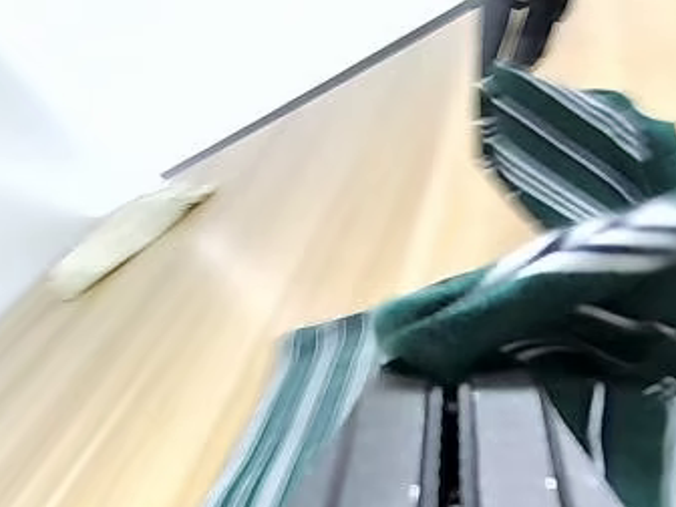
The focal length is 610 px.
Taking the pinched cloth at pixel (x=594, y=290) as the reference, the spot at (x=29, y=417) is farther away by 47.2 centimetres.
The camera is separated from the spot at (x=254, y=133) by 90.6 centimetres.
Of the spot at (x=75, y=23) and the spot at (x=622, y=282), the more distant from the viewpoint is the spot at (x=75, y=23).
